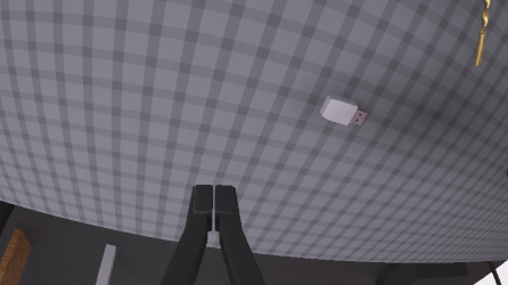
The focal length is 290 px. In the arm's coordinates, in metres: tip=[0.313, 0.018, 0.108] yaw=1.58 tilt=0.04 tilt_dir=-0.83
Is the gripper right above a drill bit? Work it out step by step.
Drill bit: pixel (483, 31)
Where the gripper would land: (219, 90)
Error right in the picture: about 0.201 m
Error up in the picture: about 0.082 m
Picture right, in the arm's axes = (cos(yaw), sin(yaw)) = (cos(1.58), sin(1.58)) = (-0.009, 1.000)
Picture up, in the arm's axes = (-sin(yaw), cos(yaw)) = (-1.000, -0.009)
Move = error right * picture right + error up * picture up = 0.201 * (-0.009, 1.000) + 0.082 * (-1.000, -0.009) = (-0.084, 0.200) m
Goal = tip + move = (0.313, 0.018) + (-0.084, 0.200) = (0.229, 0.218) m
Length of the move = sqrt((-0.084)^2 + 0.200^2) = 0.217 m
Lined up (within 0.02 m)? 0.217 >= 0.02, so no
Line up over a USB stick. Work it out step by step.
USB stick: pixel (342, 111)
Where the gripper would land: (219, 90)
Error right in the picture: about 0.091 m
Error up in the picture: about -0.006 m
Picture right, in the arm's axes = (cos(yaw), sin(yaw)) = (cos(1.58), sin(1.58)) = (-0.009, 1.000)
Picture up, in the arm's axes = (-sin(yaw), cos(yaw)) = (-1.000, -0.009)
Move = error right * picture right + error up * picture up = 0.091 * (-0.009, 1.000) + (-0.006) * (-1.000, -0.009) = (0.005, 0.091) m
Goal = tip + move = (0.313, 0.018) + (0.005, 0.091) = (0.318, 0.109) m
Length of the move = sqrt(0.005^2 + 0.091^2) = 0.091 m
Lined up before the move (within 0.02 m)? 0.091 >= 0.02, so no
